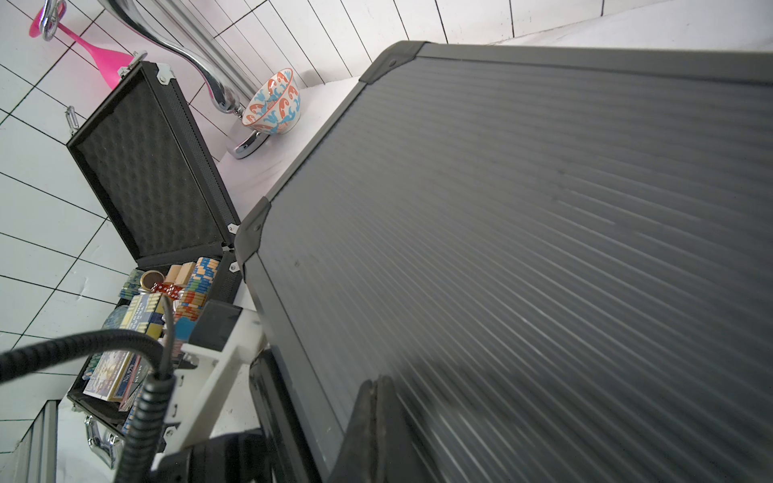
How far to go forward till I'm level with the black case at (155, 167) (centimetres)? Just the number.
31.6

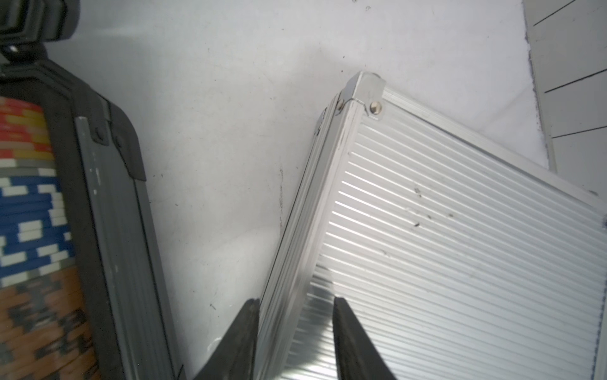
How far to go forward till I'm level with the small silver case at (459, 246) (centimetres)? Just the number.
3.4

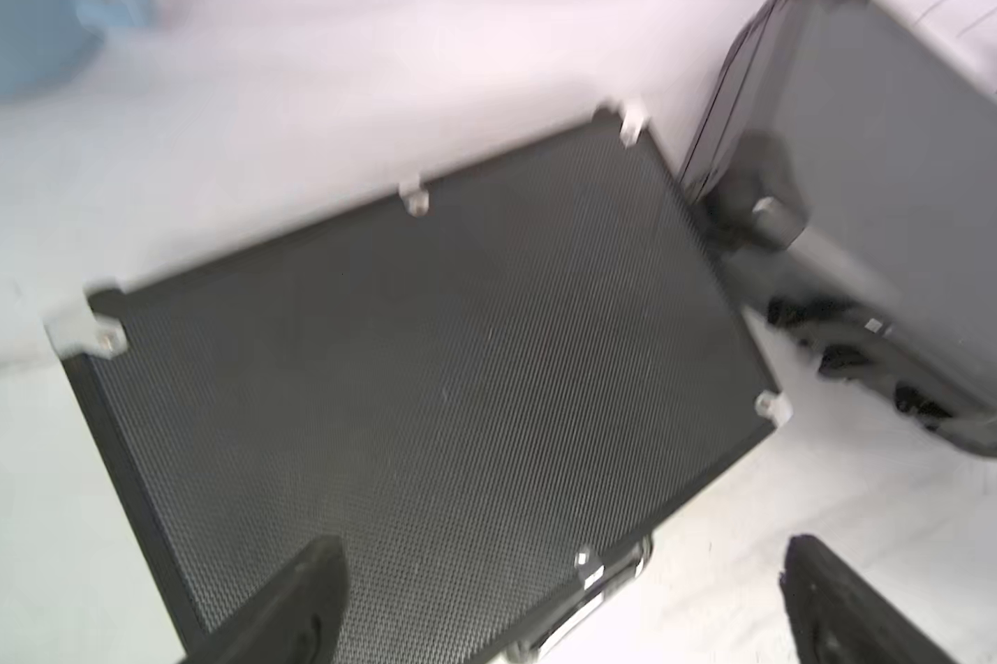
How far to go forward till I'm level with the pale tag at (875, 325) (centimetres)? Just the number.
17.2

